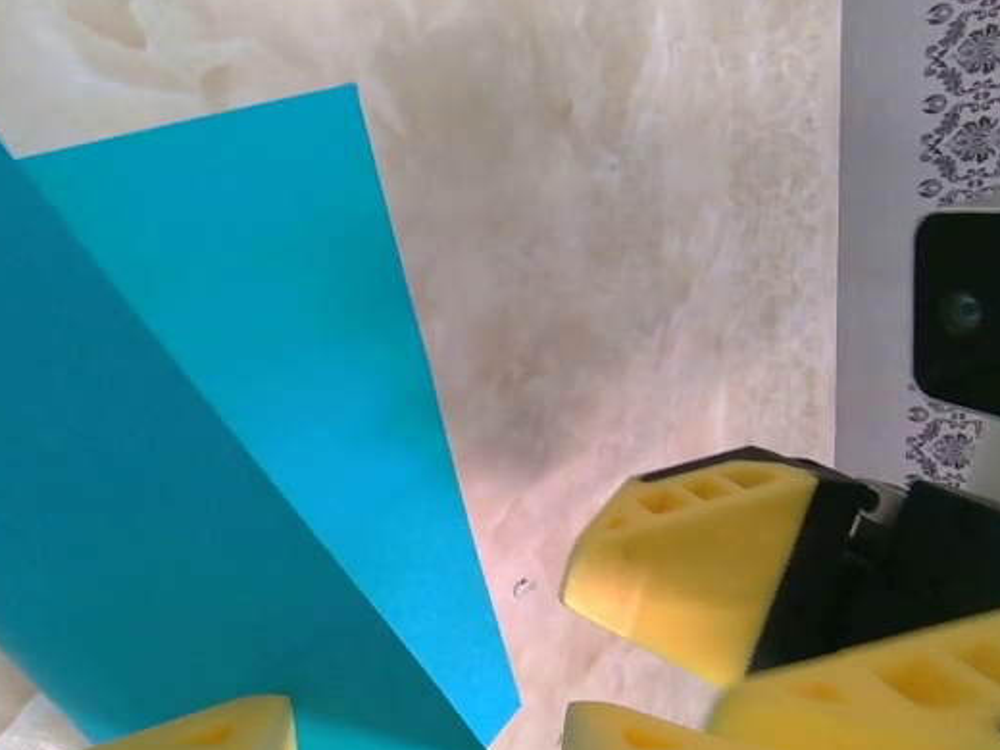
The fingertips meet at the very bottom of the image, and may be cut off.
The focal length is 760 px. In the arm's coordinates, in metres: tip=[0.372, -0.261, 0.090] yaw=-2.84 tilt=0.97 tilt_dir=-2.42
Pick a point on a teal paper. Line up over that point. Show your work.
Teal paper: pixel (10, 422)
Spot straight below the gripper: (372, 713)
Offset right in the picture ≈ -0.031 m
Offset up in the picture ≈ 0.038 m
Picture right, in the arm's axes = (cos(yaw), sin(yaw)) = (cos(-2.84), sin(-2.84)) = (-0.955, -0.297)
Picture up, in the arm's axes = (-sin(yaw), cos(yaw)) = (0.297, -0.955)
Move = offset right × picture right + offset up × picture up = -0.031 × (-0.955, -0.297) + 0.038 × (0.297, -0.955) = (0.041, -0.027) m
New position = tip + move = (0.372, -0.261) + (0.041, -0.027) = (0.413, -0.288) m
Length of the move = √(0.041² + (-0.027)²) = 0.049 m
Lined up before the move (within 0.02 m)? 0.049 ≥ 0.02, so no
